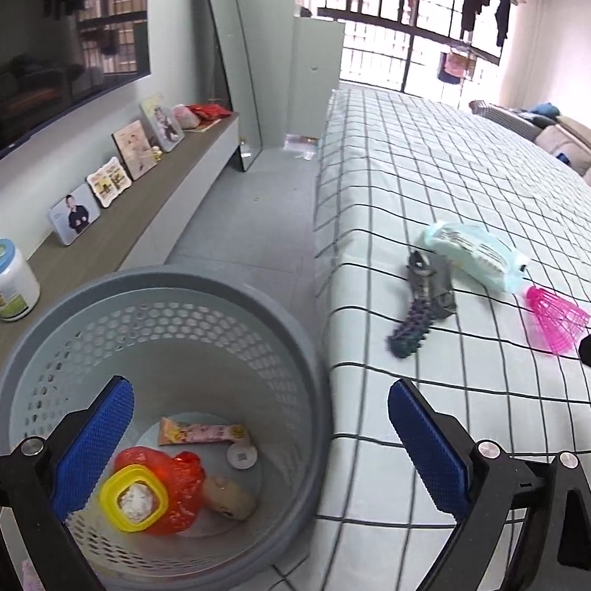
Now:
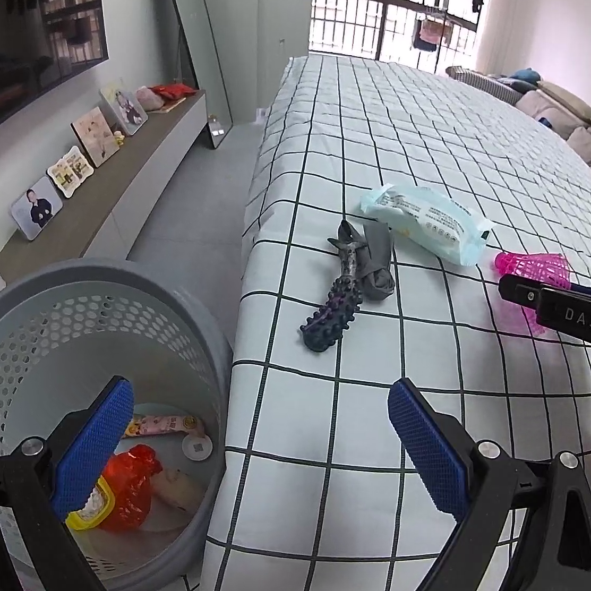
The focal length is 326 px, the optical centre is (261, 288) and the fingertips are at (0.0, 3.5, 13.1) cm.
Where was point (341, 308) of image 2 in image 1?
[420, 322]
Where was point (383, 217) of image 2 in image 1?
[441, 250]
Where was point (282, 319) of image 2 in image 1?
[372, 331]
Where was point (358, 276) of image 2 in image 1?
[430, 297]
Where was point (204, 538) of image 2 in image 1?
[311, 518]
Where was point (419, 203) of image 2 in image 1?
[471, 239]
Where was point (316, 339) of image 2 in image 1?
[402, 347]
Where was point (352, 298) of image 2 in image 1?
[428, 314]
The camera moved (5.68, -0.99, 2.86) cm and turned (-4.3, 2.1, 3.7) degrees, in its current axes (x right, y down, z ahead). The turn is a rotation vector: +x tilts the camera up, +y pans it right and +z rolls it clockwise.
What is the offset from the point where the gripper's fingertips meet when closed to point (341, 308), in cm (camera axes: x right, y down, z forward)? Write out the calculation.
Same point in image 1: (420, 322)
Lens distortion: too large to triangulate
Depth ≈ 17.7 cm
Right of the camera = (x - centre x) × depth / focal length = (341 - 261) × 17.7 / 326 = 4.3 cm
Down from the camera = (y - centre y) × depth / focal length = (308 - 288) × 17.7 / 326 = 1.1 cm
From the fingertips = (right, down, depth) - fingertips = (4.3, 1.1, 17.7) - (0.0, 3.5, 13.1) = (4.3, -2.4, 4.6) cm
Between the fingers? no
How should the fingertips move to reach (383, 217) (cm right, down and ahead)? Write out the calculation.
Same point in image 1: (441, 250)
Lens distortion: too large to triangulate
Depth ≈ 23.4 cm
Right of the camera ≈ 9.4 cm
Down from the camera ≈ -5.5 cm
From the fingertips = (right, down, depth) - fingertips = (9.4, -5.5, 23.4) - (0.0, 3.5, 13.1) = (9.4, -9.0, 10.3) cm
Between the fingers? no
